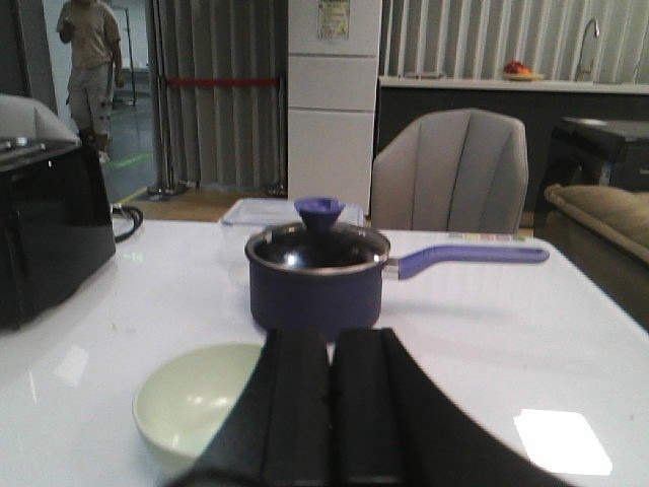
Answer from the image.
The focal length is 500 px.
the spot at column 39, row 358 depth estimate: 525mm
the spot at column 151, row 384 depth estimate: 408mm
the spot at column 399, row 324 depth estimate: 614mm
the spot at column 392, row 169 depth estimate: 1673mm
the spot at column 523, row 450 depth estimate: 415mm
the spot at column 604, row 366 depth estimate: 536mm
